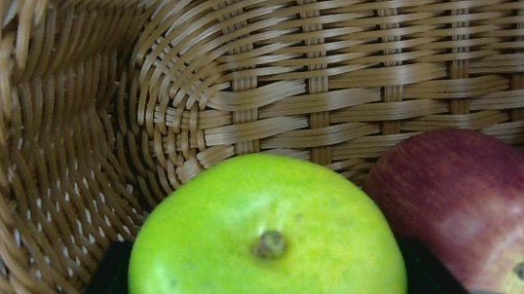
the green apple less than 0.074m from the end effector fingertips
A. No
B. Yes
B

